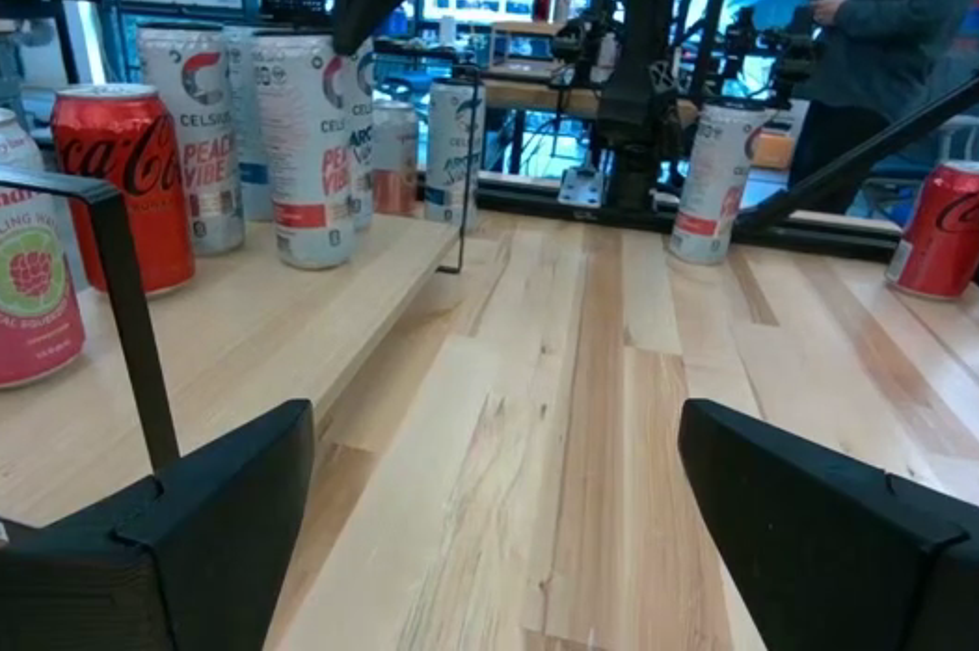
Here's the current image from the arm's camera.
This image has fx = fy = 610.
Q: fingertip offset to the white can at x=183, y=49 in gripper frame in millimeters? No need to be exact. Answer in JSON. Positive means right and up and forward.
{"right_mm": -176, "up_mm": 89, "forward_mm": 319}

